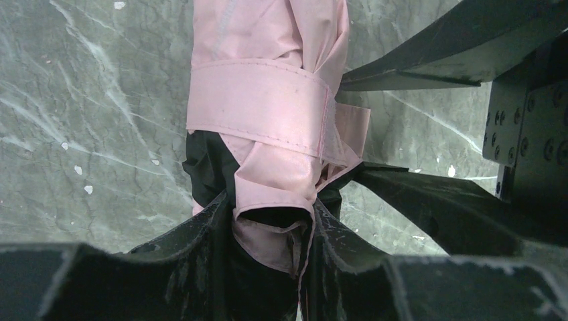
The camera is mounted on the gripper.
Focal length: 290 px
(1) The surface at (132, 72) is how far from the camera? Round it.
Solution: Its depth is about 14 cm.
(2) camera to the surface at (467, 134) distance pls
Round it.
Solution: 20 cm.
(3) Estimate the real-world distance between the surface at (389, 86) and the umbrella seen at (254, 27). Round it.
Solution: ~8 cm
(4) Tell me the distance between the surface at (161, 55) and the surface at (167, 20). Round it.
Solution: They're about 2 cm apart.
